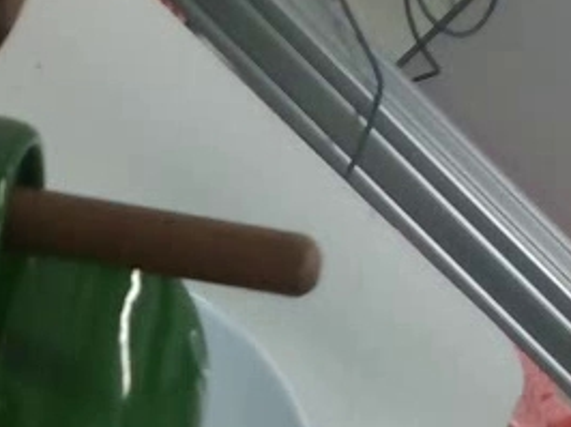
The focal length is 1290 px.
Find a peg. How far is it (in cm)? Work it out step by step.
Location: (166, 239)
Endpoints: (9, 217), (321, 269)
Size in the image = √((321 - 9)² + (269 - 217)²) = 316 px
Real size ≈ 4.6 cm
Depth = focal length · real size / size in the image = 1290 · 4.6 / 316 = 18.8 cm
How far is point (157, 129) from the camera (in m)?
0.686
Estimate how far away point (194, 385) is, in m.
0.239
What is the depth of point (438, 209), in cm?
91.3
